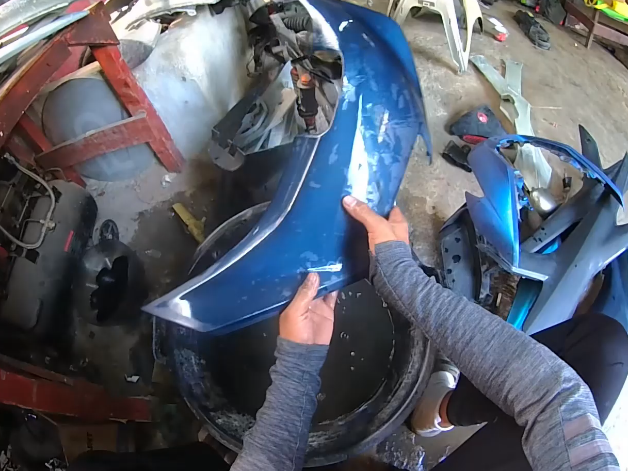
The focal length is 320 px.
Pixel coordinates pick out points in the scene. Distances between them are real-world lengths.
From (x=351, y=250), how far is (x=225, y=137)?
1.522 feet

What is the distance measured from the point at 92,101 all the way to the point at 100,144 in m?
0.147

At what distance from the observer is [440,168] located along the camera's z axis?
3.024 feet

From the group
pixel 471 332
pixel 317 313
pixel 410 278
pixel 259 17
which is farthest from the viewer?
pixel 259 17

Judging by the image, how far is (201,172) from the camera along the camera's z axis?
0.990 meters

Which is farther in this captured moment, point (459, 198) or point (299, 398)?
point (459, 198)

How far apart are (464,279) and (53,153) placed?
1.354 meters

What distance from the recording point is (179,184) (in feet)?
3.227

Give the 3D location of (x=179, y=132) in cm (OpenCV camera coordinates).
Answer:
(-41.9, -32.5, 89.5)

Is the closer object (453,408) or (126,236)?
(453,408)

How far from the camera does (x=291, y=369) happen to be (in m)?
0.371

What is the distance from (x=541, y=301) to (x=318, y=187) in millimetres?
565

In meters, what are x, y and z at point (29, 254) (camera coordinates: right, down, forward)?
(-0.737, 0.055, 0.580)

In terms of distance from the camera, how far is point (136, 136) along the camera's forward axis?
0.787m

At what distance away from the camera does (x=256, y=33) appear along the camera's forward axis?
1.250 metres

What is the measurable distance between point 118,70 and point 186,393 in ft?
2.441

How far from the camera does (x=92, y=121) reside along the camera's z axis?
803 mm

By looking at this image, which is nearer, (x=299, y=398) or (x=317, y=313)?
(x=299, y=398)

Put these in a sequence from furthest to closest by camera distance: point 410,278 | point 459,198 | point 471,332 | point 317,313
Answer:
point 459,198 > point 317,313 > point 410,278 > point 471,332

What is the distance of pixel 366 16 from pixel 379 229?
32.5 centimetres

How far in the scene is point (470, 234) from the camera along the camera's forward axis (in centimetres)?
75.8

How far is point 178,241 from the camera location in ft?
3.022

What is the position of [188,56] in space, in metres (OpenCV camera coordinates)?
(-0.317, -0.464, 0.678)
